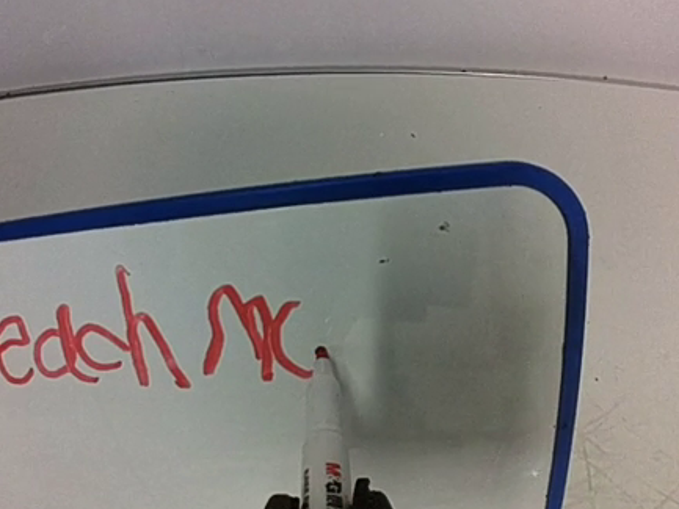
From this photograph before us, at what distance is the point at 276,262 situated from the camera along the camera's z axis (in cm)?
13.7

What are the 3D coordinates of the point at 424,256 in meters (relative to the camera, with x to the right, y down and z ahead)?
(0.021, 0.000, 0.134)

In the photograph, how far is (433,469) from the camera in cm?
15.5

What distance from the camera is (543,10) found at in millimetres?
465

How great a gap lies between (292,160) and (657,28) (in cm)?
38.5

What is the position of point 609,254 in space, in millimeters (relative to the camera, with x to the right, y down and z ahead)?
(185, 0, 341)

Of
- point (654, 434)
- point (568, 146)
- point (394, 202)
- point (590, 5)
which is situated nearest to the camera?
point (394, 202)

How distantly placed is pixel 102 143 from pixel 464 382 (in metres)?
0.492

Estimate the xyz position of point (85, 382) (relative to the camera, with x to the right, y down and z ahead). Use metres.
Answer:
(-0.081, 0.041, 0.156)

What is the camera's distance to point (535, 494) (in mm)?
155

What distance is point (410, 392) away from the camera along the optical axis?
0.481 ft

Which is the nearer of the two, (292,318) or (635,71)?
(292,318)

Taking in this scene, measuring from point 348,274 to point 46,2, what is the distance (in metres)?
0.661

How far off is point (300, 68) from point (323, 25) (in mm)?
65

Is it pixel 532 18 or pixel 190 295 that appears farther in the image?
pixel 532 18

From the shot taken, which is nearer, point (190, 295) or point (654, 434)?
point (190, 295)

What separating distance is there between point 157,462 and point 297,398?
0.058 meters

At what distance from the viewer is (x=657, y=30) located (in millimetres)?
443

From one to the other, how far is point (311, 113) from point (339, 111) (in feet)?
0.086

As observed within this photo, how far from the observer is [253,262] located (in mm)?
138

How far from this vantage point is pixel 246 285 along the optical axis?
0.459ft

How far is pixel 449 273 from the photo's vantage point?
0.443ft

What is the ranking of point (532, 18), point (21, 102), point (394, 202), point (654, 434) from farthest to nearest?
point (21, 102), point (532, 18), point (654, 434), point (394, 202)
